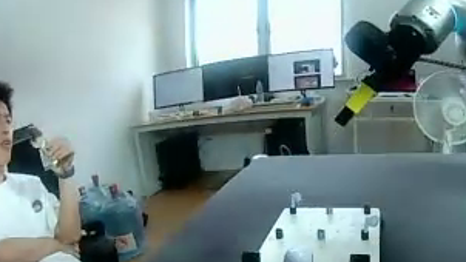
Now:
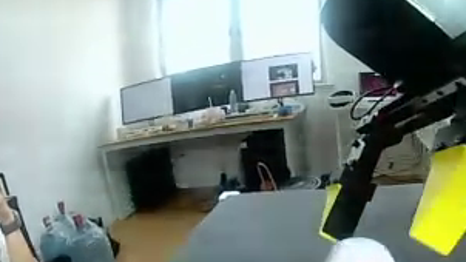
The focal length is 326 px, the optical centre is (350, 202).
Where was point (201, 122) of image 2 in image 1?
[229, 109]
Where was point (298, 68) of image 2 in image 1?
[320, 63]
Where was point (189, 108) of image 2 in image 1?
[218, 96]
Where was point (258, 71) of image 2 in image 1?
[283, 65]
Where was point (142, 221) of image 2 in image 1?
[169, 196]
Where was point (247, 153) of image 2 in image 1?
[271, 138]
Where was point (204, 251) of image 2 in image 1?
[243, 186]
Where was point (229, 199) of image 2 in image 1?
[260, 159]
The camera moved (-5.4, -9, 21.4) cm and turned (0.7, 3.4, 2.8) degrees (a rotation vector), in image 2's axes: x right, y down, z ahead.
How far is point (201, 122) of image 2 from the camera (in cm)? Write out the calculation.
Match in image 1: (229, 109)
Lens distortion: too large to triangulate
Estimated depth ≈ 205.3 cm
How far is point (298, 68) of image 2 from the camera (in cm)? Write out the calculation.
Match in image 1: (320, 63)
Lens distortion: too large to triangulate
Estimated depth ≈ 228.5 cm
